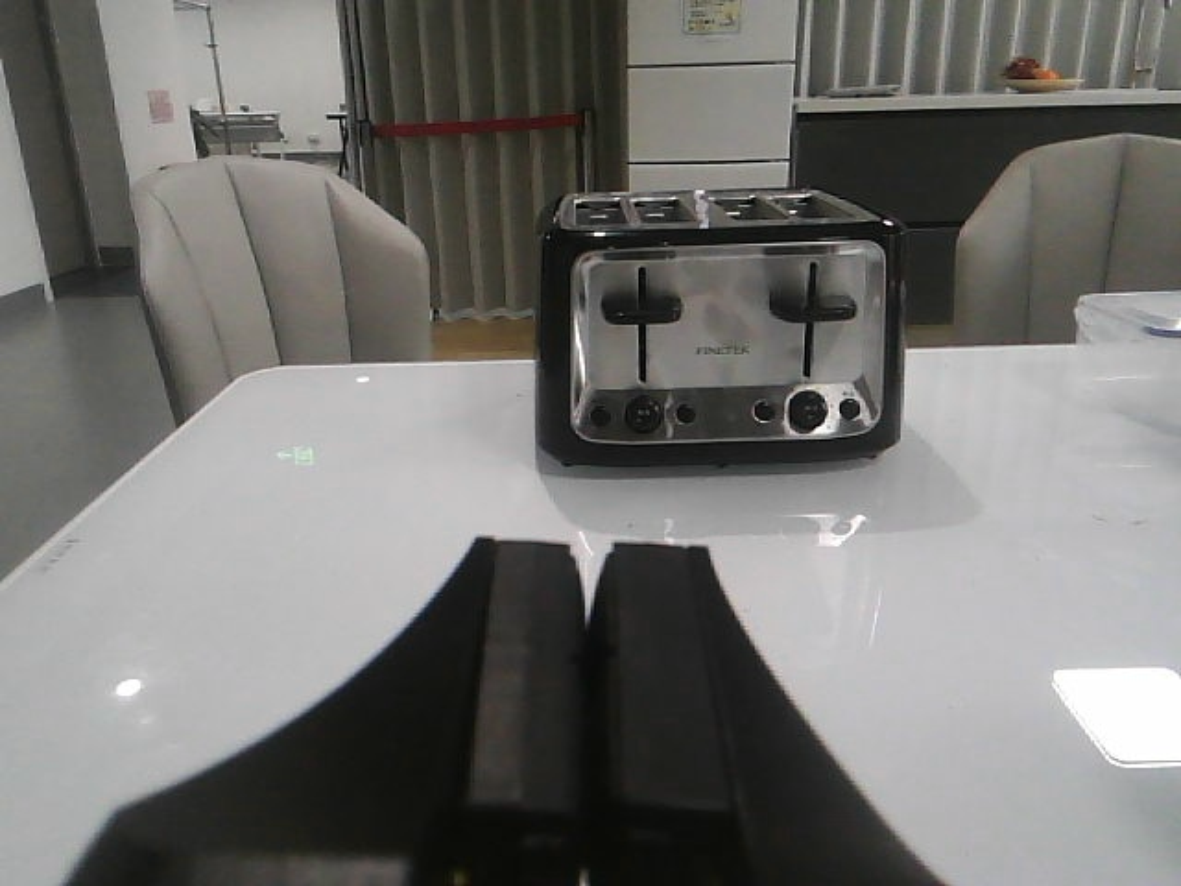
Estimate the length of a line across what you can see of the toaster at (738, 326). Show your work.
Physical size ≈ 25.0 cm
Opposite edges: (537, 326), (901, 326)
Size in pixels = 901 - 537 = 364 px
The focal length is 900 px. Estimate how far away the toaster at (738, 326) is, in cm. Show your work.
Distance from the camera = focal length * physical size / size in pixels = 900 * 25.0 / 364 = 61.8 cm
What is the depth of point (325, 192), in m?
1.598
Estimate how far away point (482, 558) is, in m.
0.109
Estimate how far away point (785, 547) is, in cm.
54.6
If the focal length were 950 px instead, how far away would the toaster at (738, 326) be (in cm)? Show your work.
Distance from the camera = focal length * physical size / size in pixels = 950 * 25.0 / 364 = 65.2 cm
